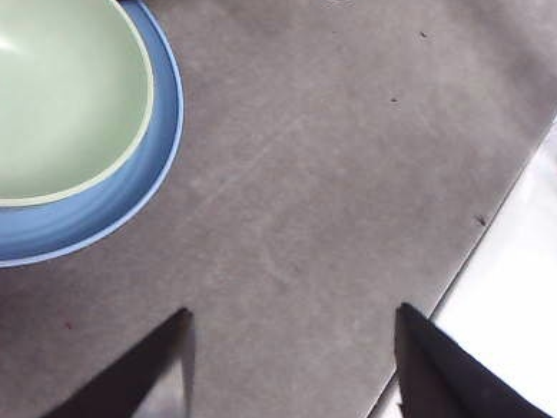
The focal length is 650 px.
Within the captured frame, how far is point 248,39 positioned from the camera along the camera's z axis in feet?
1.435

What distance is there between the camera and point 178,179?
375mm

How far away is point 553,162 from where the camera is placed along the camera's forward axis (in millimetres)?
513

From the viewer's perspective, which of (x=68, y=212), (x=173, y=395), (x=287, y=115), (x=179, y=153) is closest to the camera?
(x=173, y=395)

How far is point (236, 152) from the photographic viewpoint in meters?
0.398

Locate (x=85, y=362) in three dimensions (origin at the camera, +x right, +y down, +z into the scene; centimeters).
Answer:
(-9.1, 7.2, 31.6)

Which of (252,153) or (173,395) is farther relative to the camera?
(252,153)

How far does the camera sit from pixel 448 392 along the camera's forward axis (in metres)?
0.089

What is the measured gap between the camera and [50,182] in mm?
311

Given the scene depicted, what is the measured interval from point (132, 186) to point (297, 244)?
0.111 m

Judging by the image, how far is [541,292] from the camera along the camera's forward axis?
0.449 metres

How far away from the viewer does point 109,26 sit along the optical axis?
0.340m

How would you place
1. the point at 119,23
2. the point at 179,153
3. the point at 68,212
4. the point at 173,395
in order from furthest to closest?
the point at 179,153
the point at 119,23
the point at 68,212
the point at 173,395

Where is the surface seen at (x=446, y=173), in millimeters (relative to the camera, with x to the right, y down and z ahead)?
(120, -25, 461)

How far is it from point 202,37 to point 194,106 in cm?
5.5

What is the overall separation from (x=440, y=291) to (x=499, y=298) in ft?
0.151

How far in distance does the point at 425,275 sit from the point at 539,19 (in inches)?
12.43

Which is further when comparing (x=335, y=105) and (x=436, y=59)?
(x=436, y=59)

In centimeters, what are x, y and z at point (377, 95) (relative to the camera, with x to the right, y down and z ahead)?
(7.2, -8.3, 46.6)

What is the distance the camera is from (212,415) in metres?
0.329

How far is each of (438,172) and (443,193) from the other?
17 mm

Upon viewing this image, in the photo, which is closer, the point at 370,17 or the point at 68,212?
the point at 68,212

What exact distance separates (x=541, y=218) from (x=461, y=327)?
0.126 m
